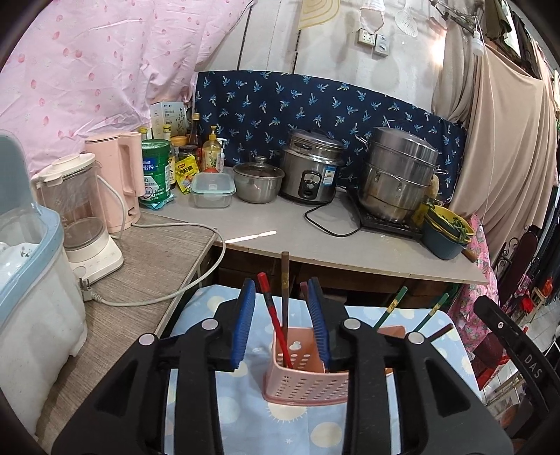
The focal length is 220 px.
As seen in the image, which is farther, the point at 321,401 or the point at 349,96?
the point at 349,96

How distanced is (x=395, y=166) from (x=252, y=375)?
0.707m

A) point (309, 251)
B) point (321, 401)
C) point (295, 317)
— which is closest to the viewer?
point (321, 401)

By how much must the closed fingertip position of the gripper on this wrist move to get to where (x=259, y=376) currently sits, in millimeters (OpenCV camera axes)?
(-35, 213, 162)

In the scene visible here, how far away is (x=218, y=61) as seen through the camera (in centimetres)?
85.2

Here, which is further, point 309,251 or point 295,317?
point 309,251

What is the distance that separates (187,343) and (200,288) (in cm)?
43.0

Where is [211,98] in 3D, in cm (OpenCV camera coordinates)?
(-34.3, -63.3, 89.0)

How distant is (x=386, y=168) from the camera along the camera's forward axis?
2.131 feet

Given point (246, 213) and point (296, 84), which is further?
point (296, 84)

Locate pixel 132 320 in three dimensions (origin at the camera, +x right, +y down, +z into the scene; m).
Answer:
(-0.241, 0.152, 0.264)

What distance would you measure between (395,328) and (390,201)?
1.765 ft

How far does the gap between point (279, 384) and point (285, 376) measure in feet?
0.123

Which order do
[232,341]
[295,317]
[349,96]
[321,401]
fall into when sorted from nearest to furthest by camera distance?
[232,341]
[321,401]
[295,317]
[349,96]

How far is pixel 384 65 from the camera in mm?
797

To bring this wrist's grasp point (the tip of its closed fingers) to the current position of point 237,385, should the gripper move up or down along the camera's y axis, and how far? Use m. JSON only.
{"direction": "down", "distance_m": 0.219}

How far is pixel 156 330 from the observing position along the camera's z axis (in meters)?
0.266

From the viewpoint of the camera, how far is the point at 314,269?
67.7cm

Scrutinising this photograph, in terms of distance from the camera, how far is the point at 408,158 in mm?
596

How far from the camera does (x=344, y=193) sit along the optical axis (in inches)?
41.06

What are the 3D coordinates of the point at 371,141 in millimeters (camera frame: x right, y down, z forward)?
(331, -308, 689)

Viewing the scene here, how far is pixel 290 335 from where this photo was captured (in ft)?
0.800

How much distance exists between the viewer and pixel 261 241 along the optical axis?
57.5 centimetres

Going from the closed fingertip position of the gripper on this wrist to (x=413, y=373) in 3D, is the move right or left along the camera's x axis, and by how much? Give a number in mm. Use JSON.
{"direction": "right", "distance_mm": 43}

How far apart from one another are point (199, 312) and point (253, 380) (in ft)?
0.575

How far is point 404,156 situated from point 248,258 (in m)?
0.602

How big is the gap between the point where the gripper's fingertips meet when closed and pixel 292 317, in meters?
0.324
